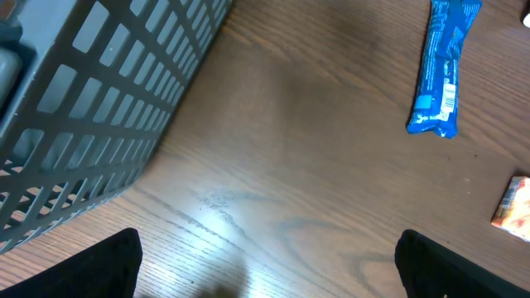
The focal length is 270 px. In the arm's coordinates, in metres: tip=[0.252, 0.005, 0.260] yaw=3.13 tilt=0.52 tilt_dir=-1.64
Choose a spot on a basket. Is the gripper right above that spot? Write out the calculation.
Basket: pixel (83, 125)
Where the gripper would land: (259, 186)
Offset right in the image ≈ -0.113 m
Offset up in the image ≈ 0.053 m
Image right, in the arm's axes = (cos(yaw), sin(yaw)) = (cos(3.13), sin(3.13)) = (-1.000, 0.012)
Image up, in the arm's axes = (-sin(yaw), cos(yaw)) = (-0.012, -1.000)
Move = offset right × image right + offset up × image up = -0.113 × (-1.000, 0.012) + 0.053 × (-0.012, -1.000) = (0.112, -0.054) m
New position = tip + move = (0.252, 0.005) + (0.112, -0.054) = (0.364, -0.049) m
Distance to move = √(0.112² + (-0.054)²) = 0.124 m
Lined up (within 0.02 m)? 0.124 ≥ 0.02, so no
